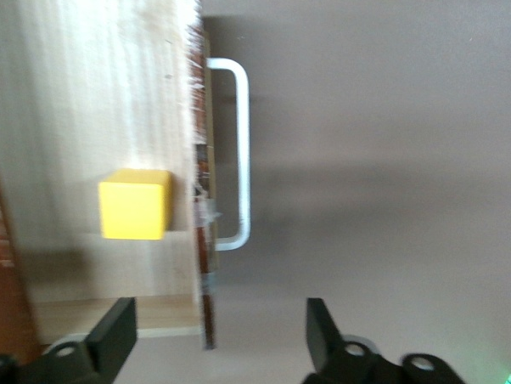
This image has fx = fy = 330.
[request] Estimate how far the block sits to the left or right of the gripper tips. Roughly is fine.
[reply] Left: 78mm.
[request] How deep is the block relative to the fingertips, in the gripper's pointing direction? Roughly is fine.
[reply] Roughly 111mm.
